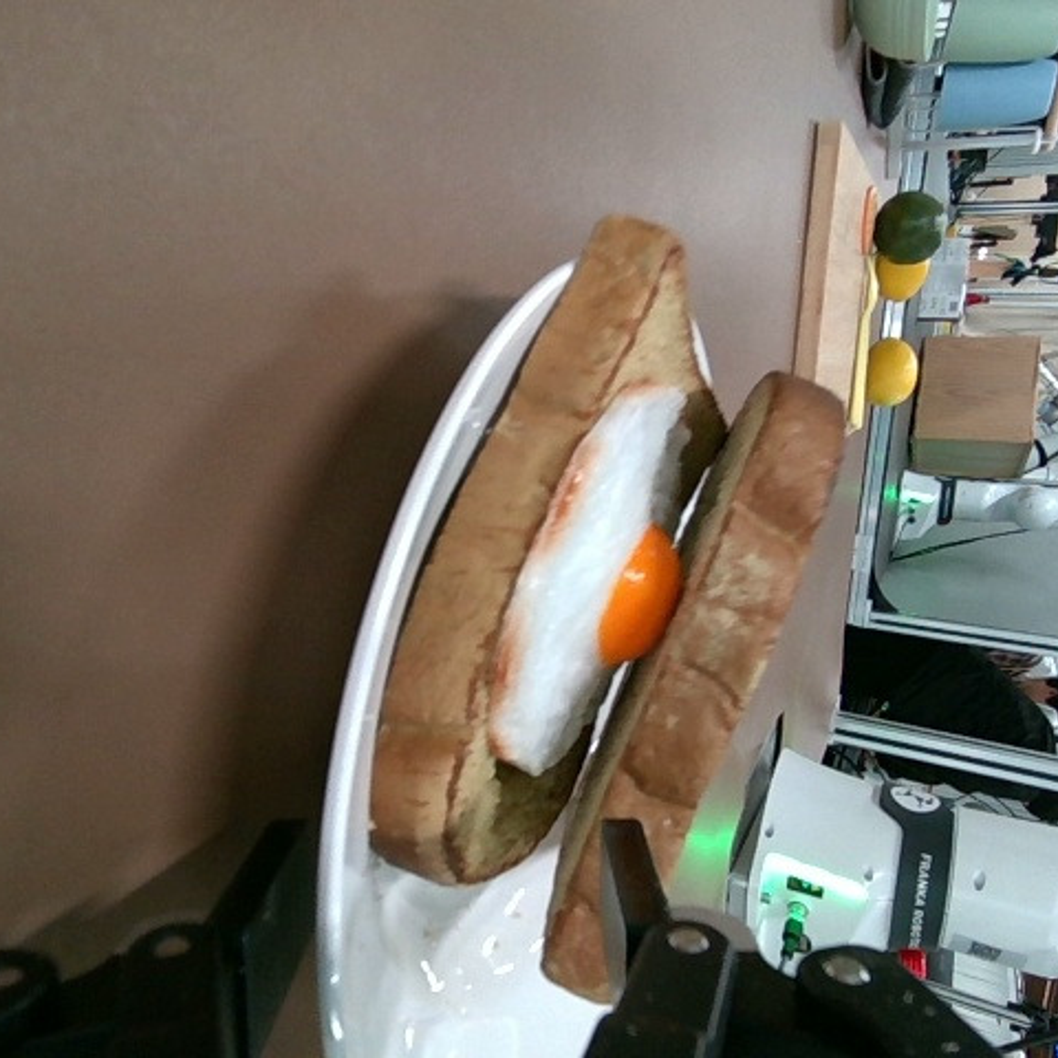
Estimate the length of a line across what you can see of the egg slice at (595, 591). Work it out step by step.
Physical span ≈ 8.8 cm
Endpoints: (521, 767), (681, 392)
Span in the image = √((681 - 521)² + (767 - 392)²) = 408 px
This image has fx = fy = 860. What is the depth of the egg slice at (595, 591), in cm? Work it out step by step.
Depth = focal length · physical span / span in the image = 860 · 8.8 / 408 = 18.5 cm
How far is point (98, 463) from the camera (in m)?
0.118
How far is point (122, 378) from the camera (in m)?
0.119
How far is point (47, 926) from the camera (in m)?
0.121
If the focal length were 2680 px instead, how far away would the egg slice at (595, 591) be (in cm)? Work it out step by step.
Depth = focal length · physical span / span in the image = 2680 · 8.8 / 408 = 57.8 cm
